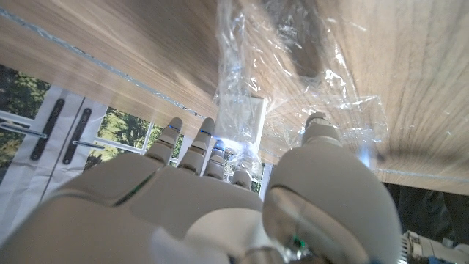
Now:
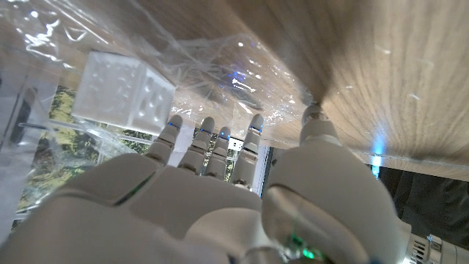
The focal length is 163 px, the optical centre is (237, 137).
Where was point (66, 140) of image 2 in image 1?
[109, 157]
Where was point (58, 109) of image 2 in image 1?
[106, 128]
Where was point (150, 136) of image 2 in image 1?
[177, 155]
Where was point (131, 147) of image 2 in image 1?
hidden
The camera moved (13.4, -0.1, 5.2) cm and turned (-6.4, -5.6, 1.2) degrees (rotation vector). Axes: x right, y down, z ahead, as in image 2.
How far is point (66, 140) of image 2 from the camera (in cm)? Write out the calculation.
In image 1: (109, 157)
Lens distortion: small
Without the rotation = (109, 157) rotated by (6.4, 5.6, -1.2) degrees = (134, 140)
Shift in x = 134 - 66 = 68 px
Pixels from centre = 134 - 237 = -103 px
Depth = (focal length * move right - pixels from centre * move ahead) / shift = (163 * 13.4 - (-103) * 5.2) / 68 = (2184.2 - (-535.6)) / 68 = 2719.8 / 68 = 40.0 cm
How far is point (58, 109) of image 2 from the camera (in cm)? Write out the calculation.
In image 1: (106, 128)
Lens distortion: small
Without the rotation = (106, 128) rotated by (6.4, 5.6, -1.2) degrees = (129, 113)
Shift in x = 129 - 58 = 71 px
Pixels from centre = 129 - 237 = -108 px
Depth = (focal length * move right - pixels from centre * move ahead) / shift = (163 * 13.4 - (-108) * 5.2) / 71 = (2184.2 - (-561.6)) / 71 = 2745.8 / 71 = 38.7 cm
